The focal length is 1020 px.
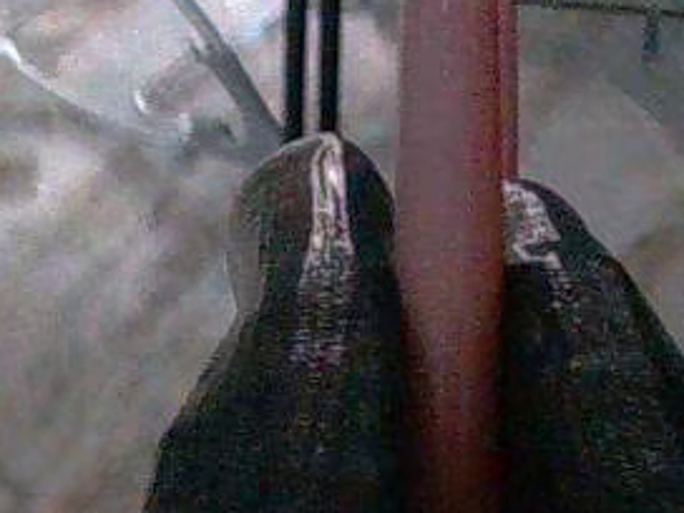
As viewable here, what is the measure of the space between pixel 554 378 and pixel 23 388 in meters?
0.952

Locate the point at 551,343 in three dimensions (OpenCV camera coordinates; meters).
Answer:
(0.014, 0.006, 0.067)

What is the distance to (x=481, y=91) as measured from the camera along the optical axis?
3.00 inches

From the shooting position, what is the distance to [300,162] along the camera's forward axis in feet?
0.284

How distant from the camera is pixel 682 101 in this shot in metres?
1.118

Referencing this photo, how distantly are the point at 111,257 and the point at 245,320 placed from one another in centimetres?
100.8

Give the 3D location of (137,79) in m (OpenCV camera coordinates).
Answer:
(-0.252, -0.218, 1.238)

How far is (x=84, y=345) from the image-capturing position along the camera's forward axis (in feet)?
3.223

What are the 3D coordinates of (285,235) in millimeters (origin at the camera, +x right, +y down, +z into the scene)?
(-4, -2, 75)

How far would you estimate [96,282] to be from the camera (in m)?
1.032

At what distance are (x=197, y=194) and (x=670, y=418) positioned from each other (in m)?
1.052

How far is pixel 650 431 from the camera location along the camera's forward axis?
61 millimetres

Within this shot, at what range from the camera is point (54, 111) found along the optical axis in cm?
121.4

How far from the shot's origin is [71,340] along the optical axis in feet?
3.234

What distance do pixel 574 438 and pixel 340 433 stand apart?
1.4cm

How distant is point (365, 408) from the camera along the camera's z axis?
6.1 cm

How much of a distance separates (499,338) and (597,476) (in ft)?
0.047
